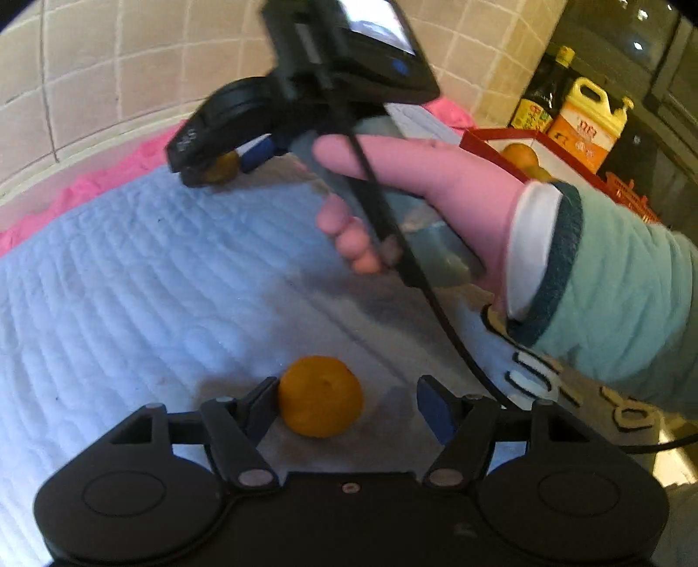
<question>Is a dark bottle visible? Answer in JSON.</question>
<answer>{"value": true}</answer>
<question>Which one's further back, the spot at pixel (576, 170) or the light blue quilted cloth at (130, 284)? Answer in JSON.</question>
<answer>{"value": "spot at pixel (576, 170)"}</answer>
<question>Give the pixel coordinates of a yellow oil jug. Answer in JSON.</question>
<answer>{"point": [585, 122]}</answer>
